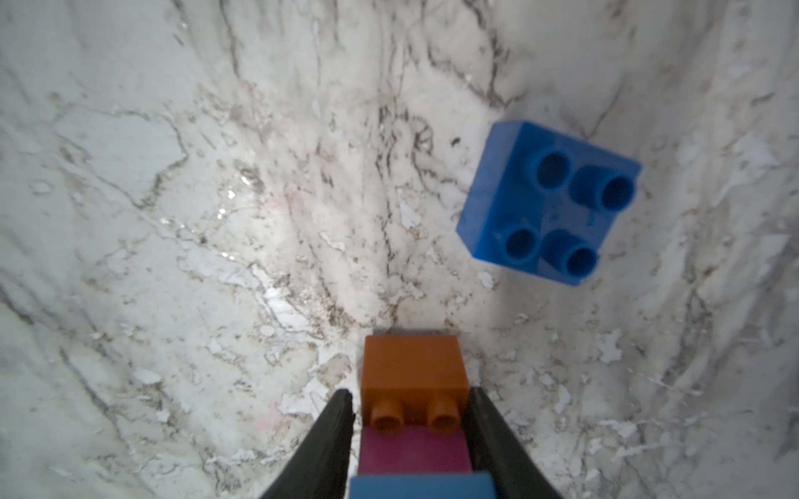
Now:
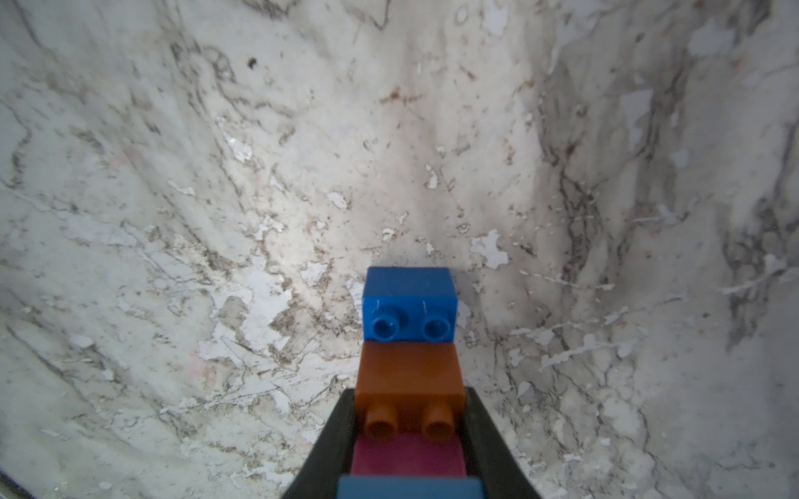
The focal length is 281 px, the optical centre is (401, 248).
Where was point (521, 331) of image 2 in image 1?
[608, 422]
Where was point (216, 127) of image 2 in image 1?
[393, 191]
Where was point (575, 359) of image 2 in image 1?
[647, 454]
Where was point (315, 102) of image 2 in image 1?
hidden
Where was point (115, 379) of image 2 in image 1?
[169, 422]
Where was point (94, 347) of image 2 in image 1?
[159, 385]
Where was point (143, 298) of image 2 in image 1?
[240, 342]
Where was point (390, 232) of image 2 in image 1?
[523, 317]
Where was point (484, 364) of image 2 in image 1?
[564, 448]
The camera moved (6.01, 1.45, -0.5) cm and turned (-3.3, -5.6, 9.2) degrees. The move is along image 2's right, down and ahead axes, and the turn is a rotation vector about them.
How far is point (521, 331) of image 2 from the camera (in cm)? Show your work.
Same point in image 1: (608, 422)
Lens distortion: small, but non-square pixels can throw off triangulation
Depth ~ 12.0 cm
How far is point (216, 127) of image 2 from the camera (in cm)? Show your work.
Same point in image 1: (393, 191)
Lens distortion: small
Without the rotation = (393, 191) rotated by (3.3, 5.6, -9.2) degrees = (410, 174)
Disparity in x = 410 - 216 = 194 px
Pixels from centre = 410 - 401 = 9 px
Depth = (focal length * move right - pixels from centre * move ahead) / disparity = (281 * 6.01 - 9 * (-0.5)) / 194 = (1688.81 - (-4.5)) / 194 = 1693.31 / 194 = 8.7 cm
